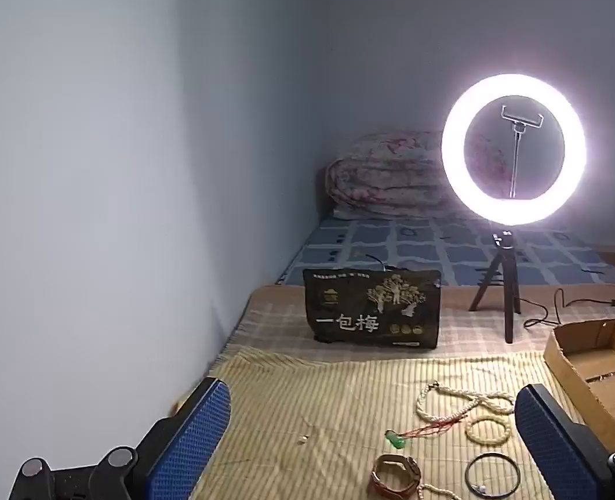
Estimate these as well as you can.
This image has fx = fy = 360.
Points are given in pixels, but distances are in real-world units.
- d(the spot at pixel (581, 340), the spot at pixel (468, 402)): 254 millimeters.
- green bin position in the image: Can't see any green bin.
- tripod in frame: True.
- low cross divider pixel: Low cross divider not visible.
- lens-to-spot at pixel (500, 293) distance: 723 millimeters.
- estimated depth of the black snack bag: 603 millimeters.
